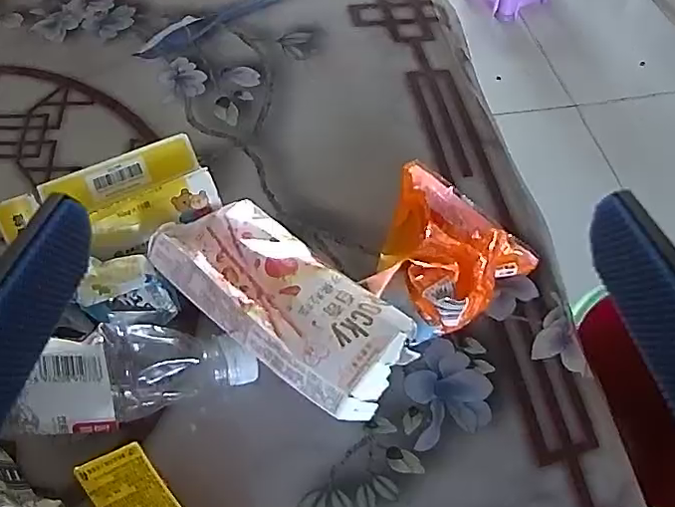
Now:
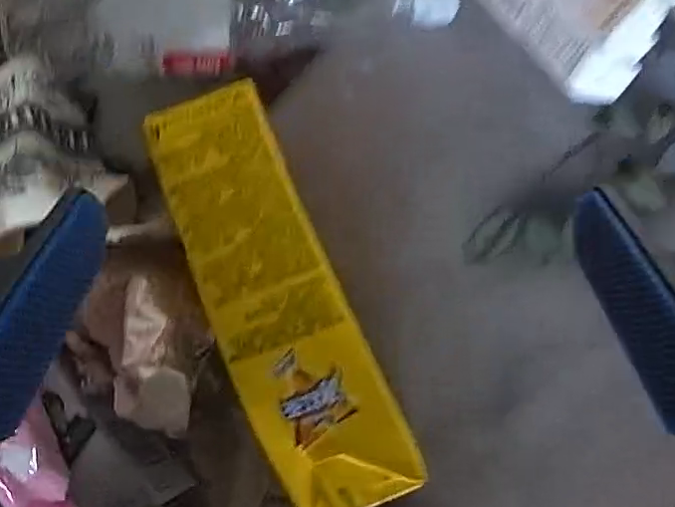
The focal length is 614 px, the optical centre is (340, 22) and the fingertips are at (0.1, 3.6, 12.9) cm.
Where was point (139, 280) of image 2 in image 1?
out of view
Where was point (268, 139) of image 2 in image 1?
[155, 474]
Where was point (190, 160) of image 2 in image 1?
[111, 491]
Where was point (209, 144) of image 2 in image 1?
[121, 482]
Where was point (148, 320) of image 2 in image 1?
out of view
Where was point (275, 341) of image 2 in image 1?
out of view
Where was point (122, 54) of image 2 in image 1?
[45, 426]
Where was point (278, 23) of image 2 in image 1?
[144, 400]
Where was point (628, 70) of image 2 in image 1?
[372, 404]
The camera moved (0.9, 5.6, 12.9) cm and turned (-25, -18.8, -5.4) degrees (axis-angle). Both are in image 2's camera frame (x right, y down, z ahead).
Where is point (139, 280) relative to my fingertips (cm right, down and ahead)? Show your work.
Same point in image 1: out of view, so can't triangulate
Estimated depth: about 16.9 cm
Right of the camera: about -6.1 cm
Down from the camera: about 7.9 cm
Offset = (right, down, depth) - fingertips = (-6.1, 7.9, 16.9) - (0.1, 3.6, 12.9) = (-6.2, 4.3, 4.0) cm
Would the fingertips close on that exact spot? no
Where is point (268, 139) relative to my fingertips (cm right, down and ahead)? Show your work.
Same point in image 1: (155, 474)
Lens distortion: too large to triangulate
Estimated depth: about 17.4 cm
Right of the camera = (x - centre x) * depth / focal length = (268 - 340) * 17.4 / 614 = -2.0 cm
Down from the camera = (y - centre y) * depth / focal length = (139 - 22) * 17.4 / 614 = 3.3 cm
Offset = (right, down, depth) - fingertips = (-2.0, 3.3, 17.4) - (0.1, 3.6, 12.9) = (-2.1, -0.3, 4.5) cm
Would the fingertips close on that exact spot? no
